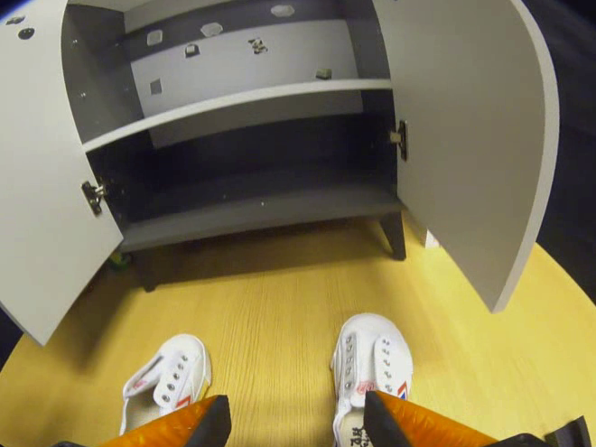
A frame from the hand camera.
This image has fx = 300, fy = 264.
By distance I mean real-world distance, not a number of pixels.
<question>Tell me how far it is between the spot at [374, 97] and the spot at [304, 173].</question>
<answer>roughly 22.6 centimeters</answer>
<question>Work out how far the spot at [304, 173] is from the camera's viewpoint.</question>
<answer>58.2 centimeters, roughly.</answer>
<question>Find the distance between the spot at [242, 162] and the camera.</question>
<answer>Its depth is about 67.8 centimeters.</answer>
